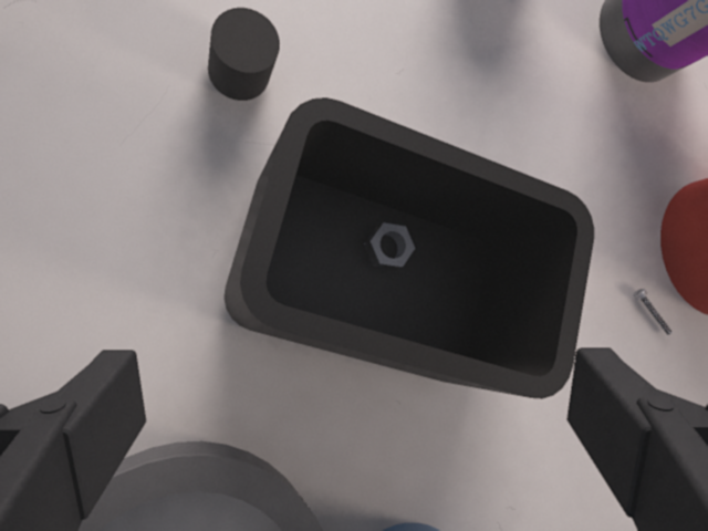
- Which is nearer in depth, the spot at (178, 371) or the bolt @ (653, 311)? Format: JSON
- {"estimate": "spot at (178, 371)"}
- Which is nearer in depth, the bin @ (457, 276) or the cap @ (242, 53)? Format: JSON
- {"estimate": "cap"}
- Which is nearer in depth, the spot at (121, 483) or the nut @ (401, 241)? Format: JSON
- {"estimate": "spot at (121, 483)"}
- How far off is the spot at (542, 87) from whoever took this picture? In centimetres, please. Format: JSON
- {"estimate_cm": 25.5}
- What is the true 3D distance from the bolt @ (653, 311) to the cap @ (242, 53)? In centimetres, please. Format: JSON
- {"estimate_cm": 21.3}
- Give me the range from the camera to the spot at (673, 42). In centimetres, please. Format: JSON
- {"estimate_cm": 24.3}
